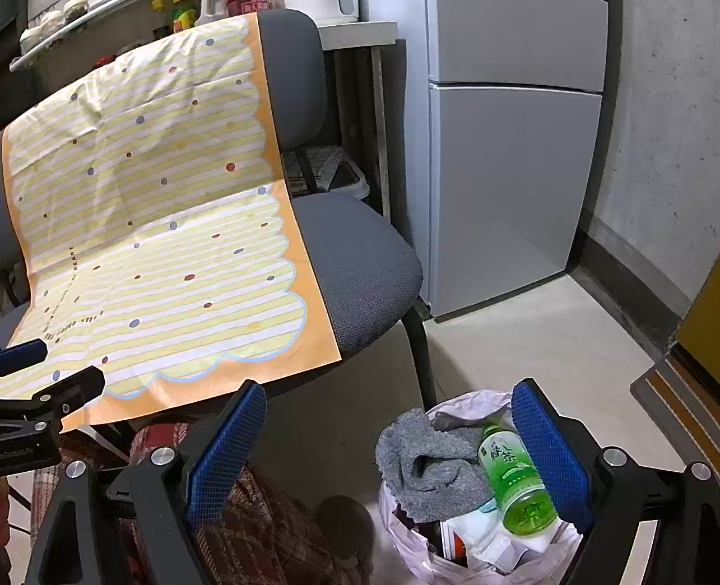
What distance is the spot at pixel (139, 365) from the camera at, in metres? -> I'd say 0.297 metres.
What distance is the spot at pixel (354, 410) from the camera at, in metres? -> I'd say 0.745 metres.
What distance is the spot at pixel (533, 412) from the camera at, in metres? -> I'd say 0.091 metres.
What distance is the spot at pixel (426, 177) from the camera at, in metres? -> I'd say 0.703 metres.
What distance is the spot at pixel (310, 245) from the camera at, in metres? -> I'd say 0.424 metres.
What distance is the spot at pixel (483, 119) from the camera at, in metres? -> I'd say 0.579 metres.
